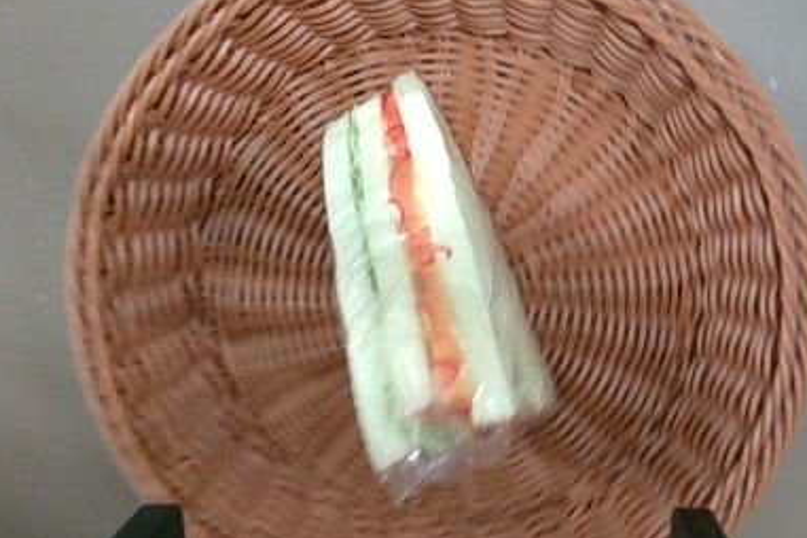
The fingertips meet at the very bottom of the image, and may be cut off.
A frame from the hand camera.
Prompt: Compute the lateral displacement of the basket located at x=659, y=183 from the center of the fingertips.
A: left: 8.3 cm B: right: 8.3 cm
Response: B

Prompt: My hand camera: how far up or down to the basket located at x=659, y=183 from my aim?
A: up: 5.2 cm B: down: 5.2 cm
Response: A

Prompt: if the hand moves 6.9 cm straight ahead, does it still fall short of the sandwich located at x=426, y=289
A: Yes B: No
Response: A

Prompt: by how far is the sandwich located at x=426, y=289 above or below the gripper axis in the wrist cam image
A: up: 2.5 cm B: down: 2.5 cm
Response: A

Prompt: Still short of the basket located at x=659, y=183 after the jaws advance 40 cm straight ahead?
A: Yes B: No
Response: B

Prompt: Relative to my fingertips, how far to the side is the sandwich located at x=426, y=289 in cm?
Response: Left: 0.9 cm

